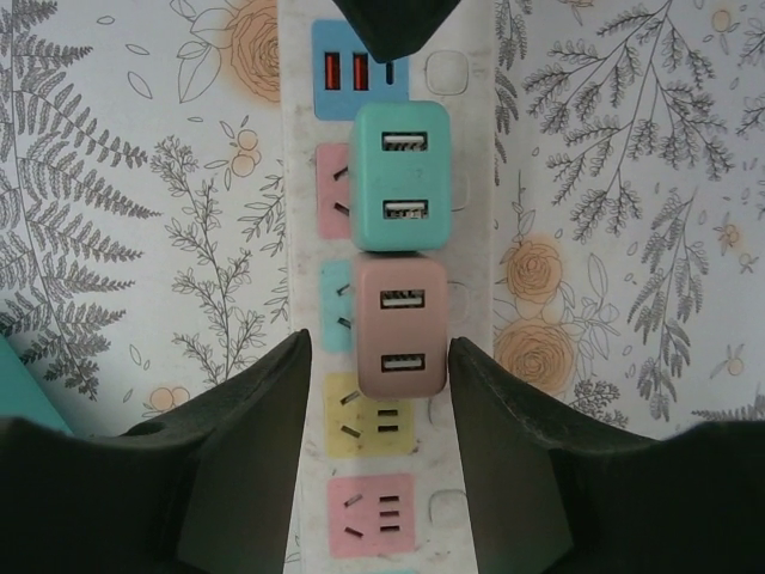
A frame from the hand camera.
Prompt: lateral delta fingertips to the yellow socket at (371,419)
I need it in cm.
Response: 0.3 left

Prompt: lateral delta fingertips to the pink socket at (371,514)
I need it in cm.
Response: 0.4 left

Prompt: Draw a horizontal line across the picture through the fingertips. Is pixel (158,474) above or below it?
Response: below

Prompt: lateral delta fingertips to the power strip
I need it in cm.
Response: 3.4 right

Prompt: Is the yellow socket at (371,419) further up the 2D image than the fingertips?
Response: no

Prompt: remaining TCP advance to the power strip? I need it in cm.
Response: 4.5

